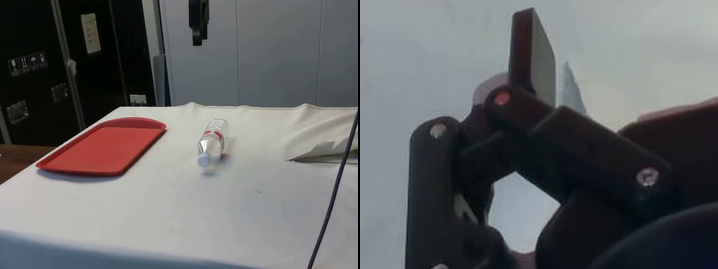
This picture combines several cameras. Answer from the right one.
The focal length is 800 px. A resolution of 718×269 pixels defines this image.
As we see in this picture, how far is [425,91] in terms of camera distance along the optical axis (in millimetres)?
628

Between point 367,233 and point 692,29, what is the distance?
0.343 metres

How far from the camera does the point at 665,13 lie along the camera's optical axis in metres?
0.580

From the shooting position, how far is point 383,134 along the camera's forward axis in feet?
2.152

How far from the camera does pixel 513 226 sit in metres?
0.715

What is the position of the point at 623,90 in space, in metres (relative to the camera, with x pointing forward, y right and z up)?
(0.624, 0.066, 0.034)

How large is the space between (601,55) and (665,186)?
18.51 inches

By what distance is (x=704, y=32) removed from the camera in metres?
0.590

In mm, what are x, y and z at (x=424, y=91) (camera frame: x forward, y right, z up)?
(628, -89, 33)

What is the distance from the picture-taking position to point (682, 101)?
0.629m

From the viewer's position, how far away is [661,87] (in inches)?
24.50

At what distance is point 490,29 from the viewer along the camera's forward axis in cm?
59.1

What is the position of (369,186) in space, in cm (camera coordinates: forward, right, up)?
(69.3, -14.2, -4.3)

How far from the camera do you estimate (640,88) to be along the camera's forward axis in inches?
24.54
